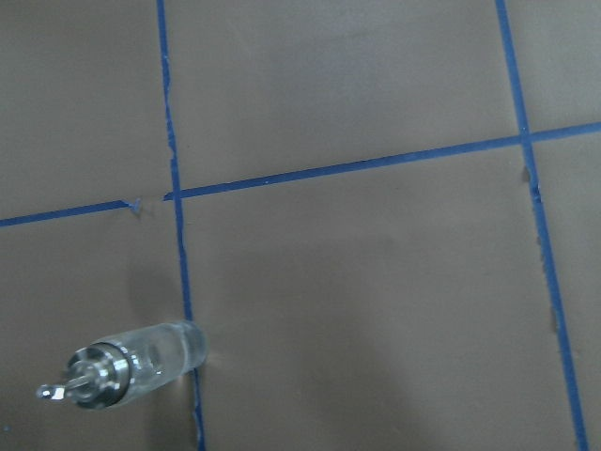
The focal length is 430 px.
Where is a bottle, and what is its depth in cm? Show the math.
Pixel: (122, 366)
Edge pixels: (106, 337), (136, 398)
Apparent span = √((136 - 106)² + (398 - 337)²) = 68 px
True span ≈ 6.0 cm
Depth = focal length × true span / apparent span = 430 × 6.0 / 68 = 37.9 cm
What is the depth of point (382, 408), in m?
0.47
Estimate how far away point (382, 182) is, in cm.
48.7
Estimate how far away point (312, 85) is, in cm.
51.1
